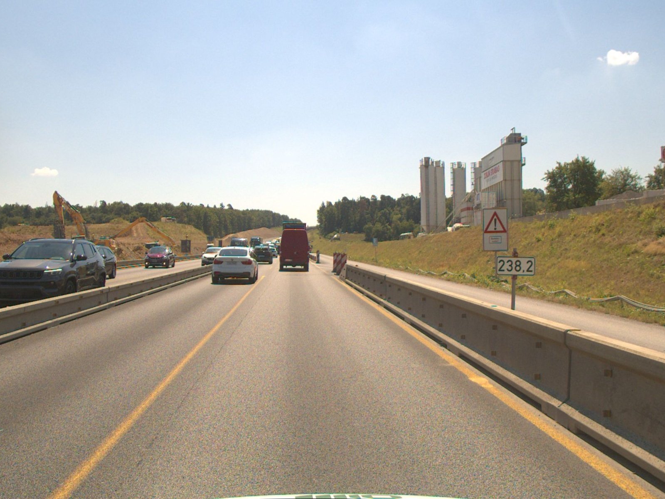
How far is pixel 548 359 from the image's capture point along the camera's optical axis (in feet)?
22.3

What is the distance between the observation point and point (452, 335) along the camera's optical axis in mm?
10552

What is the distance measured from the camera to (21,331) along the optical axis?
430 inches

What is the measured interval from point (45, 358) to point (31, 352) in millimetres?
508

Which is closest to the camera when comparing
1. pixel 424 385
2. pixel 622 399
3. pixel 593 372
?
pixel 622 399

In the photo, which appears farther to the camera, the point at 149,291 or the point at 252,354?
the point at 149,291

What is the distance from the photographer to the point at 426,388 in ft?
24.3

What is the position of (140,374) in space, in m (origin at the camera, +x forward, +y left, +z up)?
(8.02, 2.31, -1.44)

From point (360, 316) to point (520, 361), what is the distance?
7.66 m

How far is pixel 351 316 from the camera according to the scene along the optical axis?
15.0m

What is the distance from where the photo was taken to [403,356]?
9.51 m

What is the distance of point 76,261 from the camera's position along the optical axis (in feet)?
53.8

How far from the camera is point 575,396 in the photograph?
20.2 ft

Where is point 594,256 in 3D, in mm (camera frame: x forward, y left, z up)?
(30198, -11621, -305)

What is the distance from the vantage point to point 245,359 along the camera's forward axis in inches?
356

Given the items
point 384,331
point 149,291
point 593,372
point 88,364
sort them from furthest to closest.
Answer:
point 149,291
point 384,331
point 88,364
point 593,372

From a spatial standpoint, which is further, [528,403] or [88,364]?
[88,364]

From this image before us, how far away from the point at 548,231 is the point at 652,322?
25488mm

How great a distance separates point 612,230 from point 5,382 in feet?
101

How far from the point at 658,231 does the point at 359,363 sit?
76.0 ft

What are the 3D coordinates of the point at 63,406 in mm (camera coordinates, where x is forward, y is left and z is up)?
(6493, 2631, -1460)

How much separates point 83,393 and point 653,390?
5304 millimetres

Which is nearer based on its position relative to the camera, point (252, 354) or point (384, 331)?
point (252, 354)
